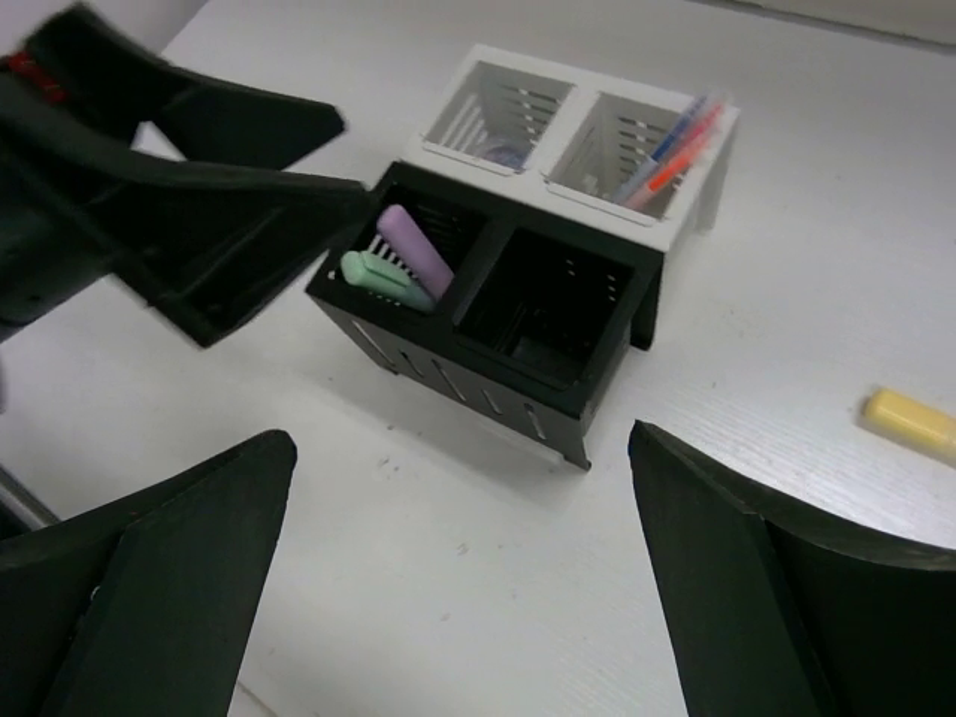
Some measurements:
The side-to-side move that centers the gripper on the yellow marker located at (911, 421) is 0.276 m right.
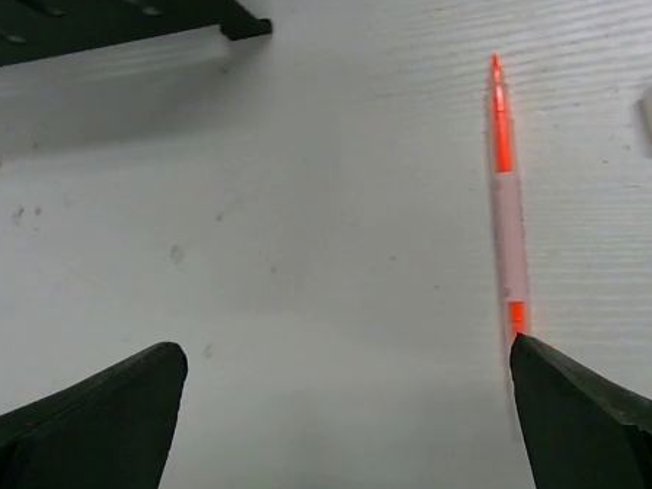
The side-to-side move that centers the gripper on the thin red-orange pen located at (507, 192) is 0.058 m right.
